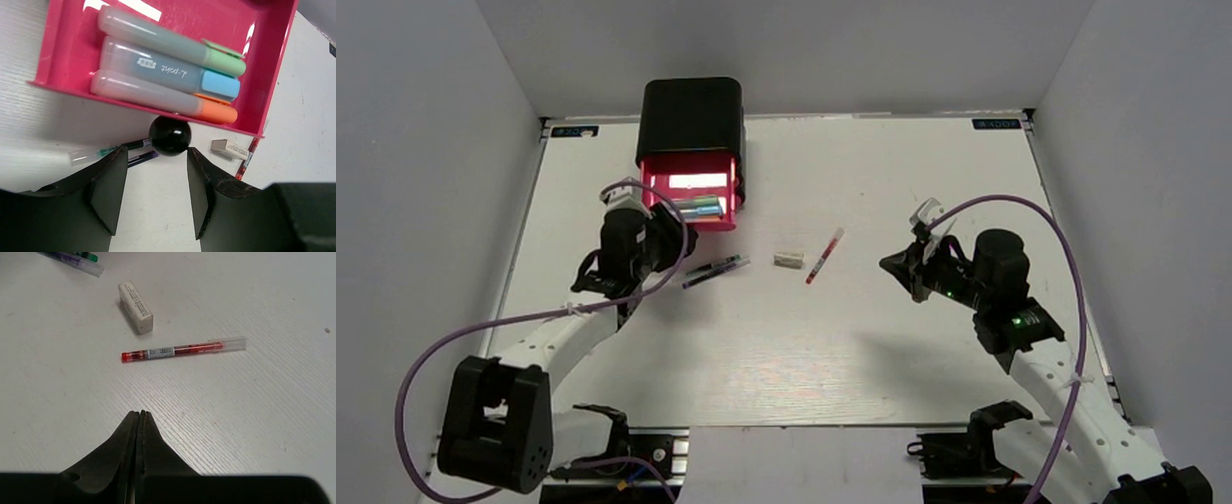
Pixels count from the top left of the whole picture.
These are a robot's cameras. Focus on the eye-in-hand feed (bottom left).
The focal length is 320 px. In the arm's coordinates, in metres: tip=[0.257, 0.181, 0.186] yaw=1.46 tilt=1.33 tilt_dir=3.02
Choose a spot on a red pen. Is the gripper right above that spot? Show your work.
Red pen: pixel (182, 350)
Spot straight below the gripper: (143, 478)
Error right in the picture ≈ 0.040 m
Error up in the picture ≈ 0.135 m
Picture right, in the arm's axes = (cos(yaw), sin(yaw)) = (cos(1.46), sin(1.46)) = (0.111, 0.994)
Picture up, in the arm's axes = (-sin(yaw), cos(yaw)) = (-0.994, 0.111)
Move = error right * picture right + error up * picture up = 0.040 * (0.111, 0.994) + 0.135 * (-0.994, 0.111) = (-0.130, 0.055) m
Target = tip + move = (0.257, 0.181) + (-0.130, 0.055) = (0.127, 0.236) m
Length of the move = sqrt((-0.130)^2 + 0.055^2) = 0.141 m
Lined up (within 0.02 m)? 0.141 >= 0.02, so no
